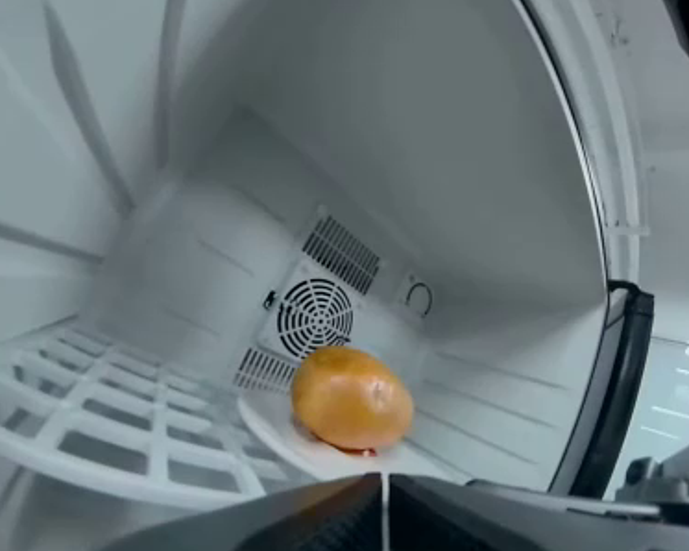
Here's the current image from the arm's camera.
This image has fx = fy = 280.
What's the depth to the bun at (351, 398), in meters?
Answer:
~0.145 meters
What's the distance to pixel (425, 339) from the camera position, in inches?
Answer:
~14.1 inches
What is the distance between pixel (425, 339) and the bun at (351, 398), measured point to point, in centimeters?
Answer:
~23.9 centimeters
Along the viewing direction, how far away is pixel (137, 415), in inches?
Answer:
~3.8 inches
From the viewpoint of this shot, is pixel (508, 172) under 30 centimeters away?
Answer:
yes
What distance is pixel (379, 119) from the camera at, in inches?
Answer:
~7.9 inches
